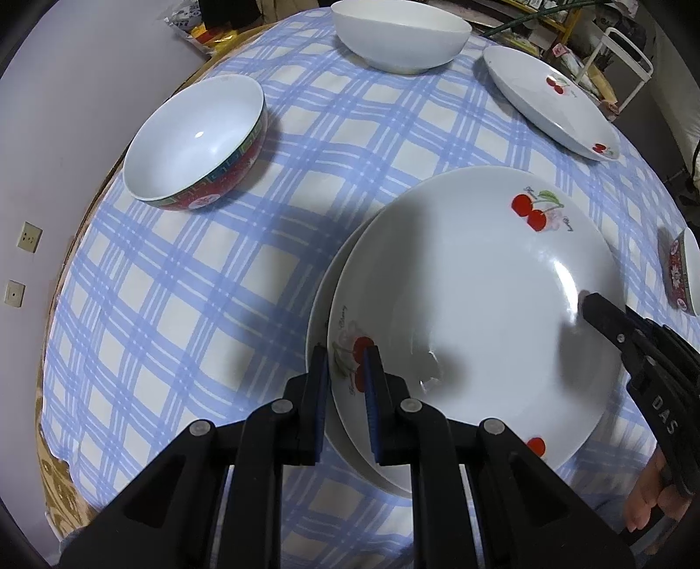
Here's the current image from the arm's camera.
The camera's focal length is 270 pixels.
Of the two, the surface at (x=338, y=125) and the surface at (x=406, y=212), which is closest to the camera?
surface at (x=406, y=212)
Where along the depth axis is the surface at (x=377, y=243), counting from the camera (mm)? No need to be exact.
130
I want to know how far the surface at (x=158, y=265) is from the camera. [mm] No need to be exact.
163
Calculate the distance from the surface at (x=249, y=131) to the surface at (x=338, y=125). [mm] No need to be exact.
82
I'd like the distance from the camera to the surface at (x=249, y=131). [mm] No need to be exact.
122
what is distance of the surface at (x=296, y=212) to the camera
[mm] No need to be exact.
165
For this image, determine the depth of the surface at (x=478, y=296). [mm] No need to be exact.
145
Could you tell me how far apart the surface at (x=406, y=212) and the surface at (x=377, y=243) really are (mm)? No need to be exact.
22
